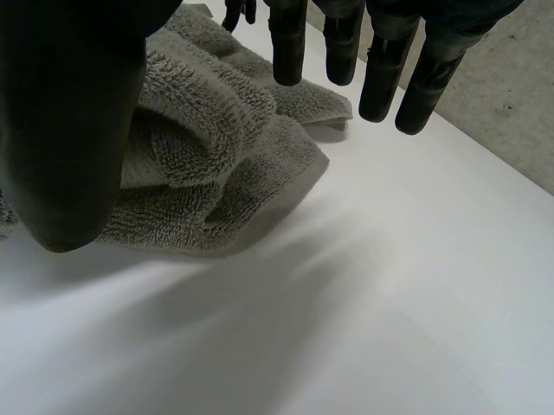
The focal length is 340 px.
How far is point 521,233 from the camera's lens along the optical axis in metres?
0.412

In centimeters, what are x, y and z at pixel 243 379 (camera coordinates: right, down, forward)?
(-1.5, 8.6, 16.8)

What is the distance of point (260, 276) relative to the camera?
0.216 m

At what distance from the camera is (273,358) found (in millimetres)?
181

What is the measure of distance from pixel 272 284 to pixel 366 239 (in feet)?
0.346

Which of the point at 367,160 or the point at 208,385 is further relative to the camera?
the point at 367,160

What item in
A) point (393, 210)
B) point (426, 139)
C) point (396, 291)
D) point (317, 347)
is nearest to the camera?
point (317, 347)

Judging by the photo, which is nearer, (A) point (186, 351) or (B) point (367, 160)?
(A) point (186, 351)

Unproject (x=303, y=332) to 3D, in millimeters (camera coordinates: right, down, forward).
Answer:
(17, 74, 198)

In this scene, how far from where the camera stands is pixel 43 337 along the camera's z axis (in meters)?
0.151

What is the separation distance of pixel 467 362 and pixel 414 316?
4.3 centimetres

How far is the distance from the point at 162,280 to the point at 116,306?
2.7 centimetres

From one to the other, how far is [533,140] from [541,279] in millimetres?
364

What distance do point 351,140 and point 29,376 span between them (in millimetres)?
372

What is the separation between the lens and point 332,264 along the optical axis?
0.812 ft

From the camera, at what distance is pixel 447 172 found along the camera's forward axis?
1.536 feet

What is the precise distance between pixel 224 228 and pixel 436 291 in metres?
0.176

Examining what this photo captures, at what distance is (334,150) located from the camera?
38.1 cm

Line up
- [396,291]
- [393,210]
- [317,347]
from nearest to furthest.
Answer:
[317,347]
[396,291]
[393,210]

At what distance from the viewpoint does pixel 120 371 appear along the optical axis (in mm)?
152

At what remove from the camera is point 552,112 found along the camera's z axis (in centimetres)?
57.1

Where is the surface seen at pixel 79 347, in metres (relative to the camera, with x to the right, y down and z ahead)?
(-0.088, 0.065, 0.153)

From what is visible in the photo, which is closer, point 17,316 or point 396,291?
point 17,316
